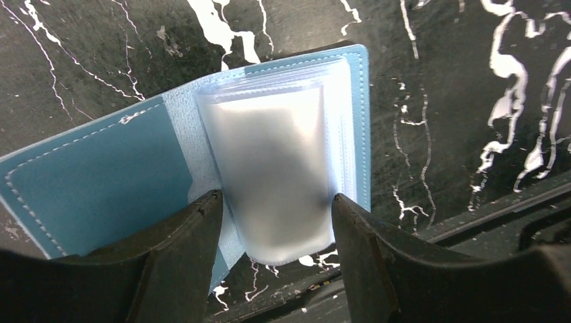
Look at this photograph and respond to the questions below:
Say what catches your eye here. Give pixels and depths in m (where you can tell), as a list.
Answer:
- pale whitish credit card (269, 168): 0.130 m
- blue card holder (94, 188)

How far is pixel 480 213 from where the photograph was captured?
0.223 metres

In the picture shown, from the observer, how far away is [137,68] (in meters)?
0.125

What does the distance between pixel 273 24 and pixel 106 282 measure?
11.7 cm

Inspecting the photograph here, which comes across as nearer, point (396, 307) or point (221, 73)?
point (396, 307)

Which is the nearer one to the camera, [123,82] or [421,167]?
[123,82]

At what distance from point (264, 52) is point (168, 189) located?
77 mm

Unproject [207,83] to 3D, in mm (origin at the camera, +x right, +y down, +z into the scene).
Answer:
(-32, -35, 127)

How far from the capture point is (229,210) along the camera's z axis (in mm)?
155

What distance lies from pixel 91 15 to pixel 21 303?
0.377 feet

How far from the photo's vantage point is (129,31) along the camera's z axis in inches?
4.66

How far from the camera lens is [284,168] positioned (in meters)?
0.130

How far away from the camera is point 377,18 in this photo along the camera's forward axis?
0.450ft

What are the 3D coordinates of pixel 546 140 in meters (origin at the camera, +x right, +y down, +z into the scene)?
(0.186, -0.016, 0.200)

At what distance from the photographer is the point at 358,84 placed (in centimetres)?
14.2

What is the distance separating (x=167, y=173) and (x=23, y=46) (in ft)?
0.241

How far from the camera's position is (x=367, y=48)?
0.143m

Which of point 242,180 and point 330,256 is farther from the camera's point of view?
point 330,256
